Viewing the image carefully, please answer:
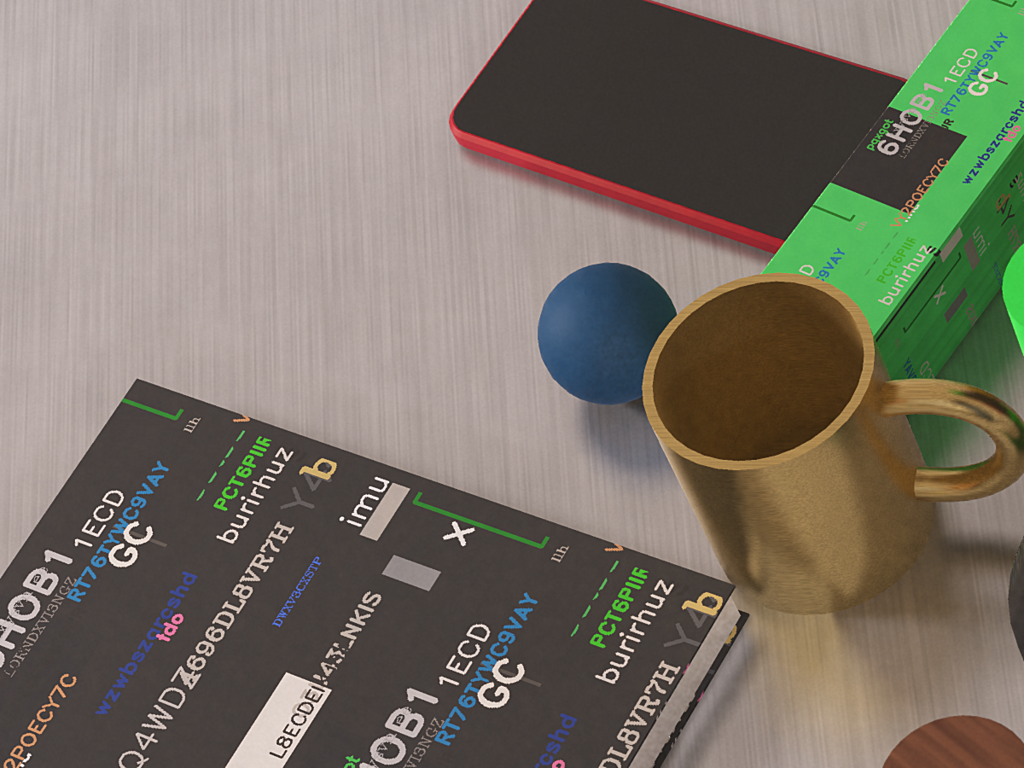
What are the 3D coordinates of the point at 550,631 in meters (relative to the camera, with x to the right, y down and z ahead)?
(0.011, 0.071, 1.131)

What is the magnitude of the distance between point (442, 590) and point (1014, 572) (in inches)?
11.78

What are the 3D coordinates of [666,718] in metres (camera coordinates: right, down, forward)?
(0.044, 0.095, 1.113)

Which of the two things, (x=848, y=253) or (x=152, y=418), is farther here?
(x=152, y=418)

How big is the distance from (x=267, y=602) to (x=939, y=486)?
0.205m

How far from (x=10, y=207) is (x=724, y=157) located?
254 millimetres

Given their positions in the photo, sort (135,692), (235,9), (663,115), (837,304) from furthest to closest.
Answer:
(235,9)
(663,115)
(135,692)
(837,304)

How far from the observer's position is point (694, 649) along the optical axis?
3.650 feet

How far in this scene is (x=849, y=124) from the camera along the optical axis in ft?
3.994

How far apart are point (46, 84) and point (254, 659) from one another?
278mm

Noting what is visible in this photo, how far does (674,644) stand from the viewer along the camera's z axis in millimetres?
1116

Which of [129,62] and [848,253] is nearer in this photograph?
[848,253]

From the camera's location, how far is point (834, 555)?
1104 millimetres

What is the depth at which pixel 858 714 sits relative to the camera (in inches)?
43.43

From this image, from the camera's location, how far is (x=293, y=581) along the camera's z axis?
1.171 meters

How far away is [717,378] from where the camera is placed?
44.47 inches

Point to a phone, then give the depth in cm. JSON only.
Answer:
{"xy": [672, 113], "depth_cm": 124.2}

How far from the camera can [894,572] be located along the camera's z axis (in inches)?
44.15
